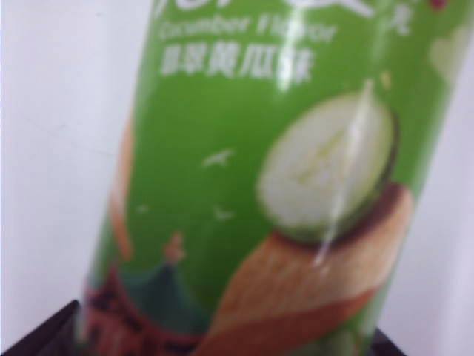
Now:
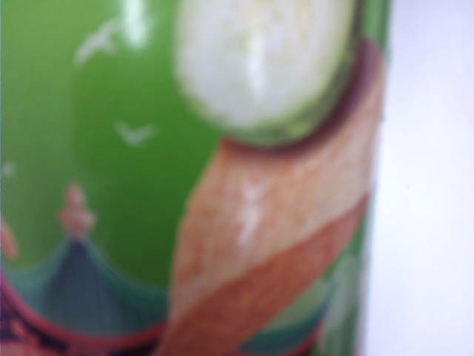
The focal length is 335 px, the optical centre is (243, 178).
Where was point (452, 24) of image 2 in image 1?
out of view
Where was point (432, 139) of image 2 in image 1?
out of view
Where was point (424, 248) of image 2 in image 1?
out of view
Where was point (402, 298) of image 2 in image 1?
[444, 309]
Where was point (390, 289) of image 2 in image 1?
[422, 292]
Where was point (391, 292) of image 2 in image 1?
[423, 298]
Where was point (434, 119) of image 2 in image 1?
out of view
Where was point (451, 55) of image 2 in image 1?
out of view
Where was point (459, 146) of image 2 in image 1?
out of view
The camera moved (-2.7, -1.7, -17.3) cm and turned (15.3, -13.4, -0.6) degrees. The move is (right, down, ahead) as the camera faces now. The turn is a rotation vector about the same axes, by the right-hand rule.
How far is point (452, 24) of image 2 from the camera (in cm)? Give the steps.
Same point in image 1: out of view, so can't triangulate
Depth by eye ≈ 27.1 cm
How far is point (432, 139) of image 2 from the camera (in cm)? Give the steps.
Same point in image 1: out of view, so can't triangulate
Depth by eye ≈ 26.5 cm
